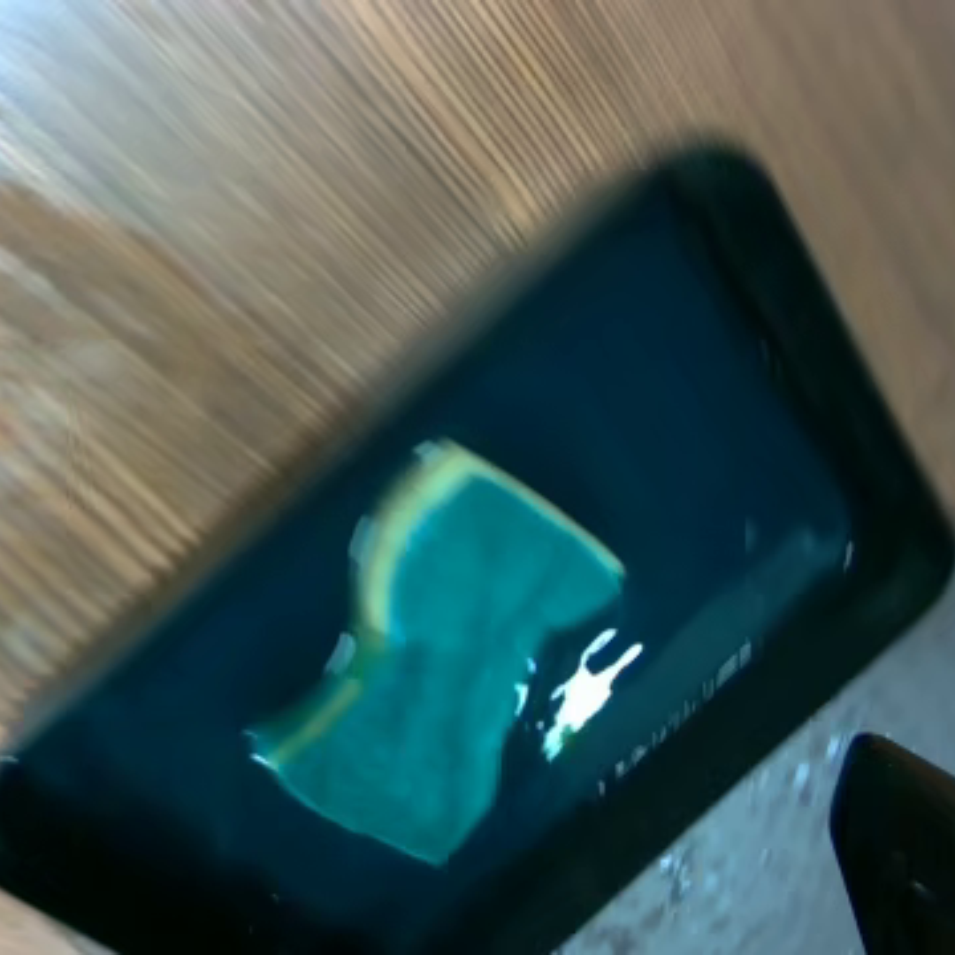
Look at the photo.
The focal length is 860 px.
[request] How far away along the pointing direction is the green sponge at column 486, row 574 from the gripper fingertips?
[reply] ~13.5 cm.
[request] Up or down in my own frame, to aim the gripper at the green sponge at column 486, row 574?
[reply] Down.
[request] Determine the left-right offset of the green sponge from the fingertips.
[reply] Right by 2.3 cm.
